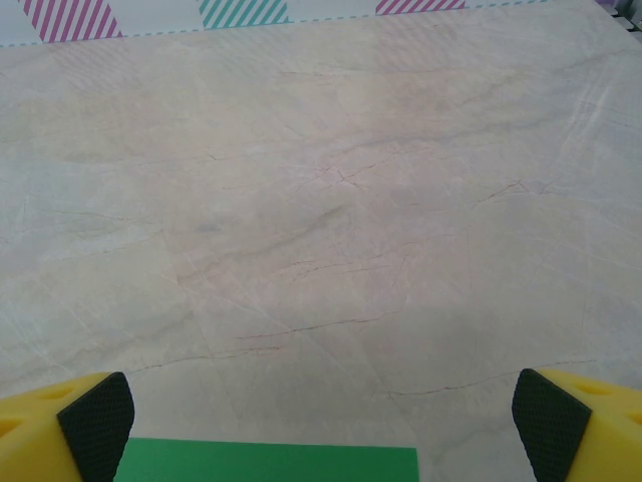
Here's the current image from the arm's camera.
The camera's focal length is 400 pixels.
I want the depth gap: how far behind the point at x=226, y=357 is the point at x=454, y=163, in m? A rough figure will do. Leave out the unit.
0.06
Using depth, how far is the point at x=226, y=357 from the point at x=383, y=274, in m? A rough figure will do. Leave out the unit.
0.08
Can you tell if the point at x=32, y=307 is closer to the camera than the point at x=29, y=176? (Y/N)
Y
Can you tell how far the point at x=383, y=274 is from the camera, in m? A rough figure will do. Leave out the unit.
0.19
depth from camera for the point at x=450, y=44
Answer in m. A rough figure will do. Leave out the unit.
0.32
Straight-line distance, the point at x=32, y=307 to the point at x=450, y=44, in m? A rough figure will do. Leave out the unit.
0.35
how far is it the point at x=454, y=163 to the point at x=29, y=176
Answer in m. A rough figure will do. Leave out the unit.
0.27
